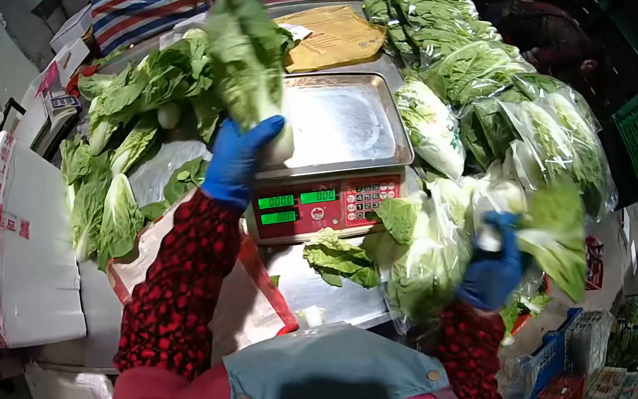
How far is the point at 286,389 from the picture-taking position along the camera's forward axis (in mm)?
190

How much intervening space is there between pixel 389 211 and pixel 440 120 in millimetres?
269

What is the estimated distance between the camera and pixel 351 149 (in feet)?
1.523

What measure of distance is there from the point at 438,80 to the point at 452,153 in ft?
0.620

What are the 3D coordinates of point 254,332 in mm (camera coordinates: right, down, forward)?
(-123, 250, 424)

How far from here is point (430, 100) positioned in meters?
0.523

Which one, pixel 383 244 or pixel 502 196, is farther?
pixel 383 244

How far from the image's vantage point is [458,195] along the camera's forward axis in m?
0.460

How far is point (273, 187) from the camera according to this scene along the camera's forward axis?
0.454 metres

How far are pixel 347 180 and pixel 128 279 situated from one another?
0.535m

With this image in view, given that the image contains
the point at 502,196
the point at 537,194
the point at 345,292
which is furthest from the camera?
the point at 345,292

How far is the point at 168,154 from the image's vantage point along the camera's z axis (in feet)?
1.812

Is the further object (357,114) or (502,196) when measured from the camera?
(357,114)

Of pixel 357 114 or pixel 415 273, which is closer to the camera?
pixel 415 273

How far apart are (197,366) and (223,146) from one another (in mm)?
253

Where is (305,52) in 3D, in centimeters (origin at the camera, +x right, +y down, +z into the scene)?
(-3.9, -43.8, 66.4)

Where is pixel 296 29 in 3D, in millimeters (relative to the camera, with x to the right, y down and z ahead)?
(-70, -562, 699)

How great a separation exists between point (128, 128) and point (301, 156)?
0.450m

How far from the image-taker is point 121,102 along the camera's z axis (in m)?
0.420

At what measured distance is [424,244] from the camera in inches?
17.82

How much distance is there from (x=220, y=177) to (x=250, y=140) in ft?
0.169

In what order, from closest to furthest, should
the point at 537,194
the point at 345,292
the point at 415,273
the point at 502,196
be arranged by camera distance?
the point at 537,194 < the point at 502,196 < the point at 415,273 < the point at 345,292

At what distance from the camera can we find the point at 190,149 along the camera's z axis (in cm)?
54.9
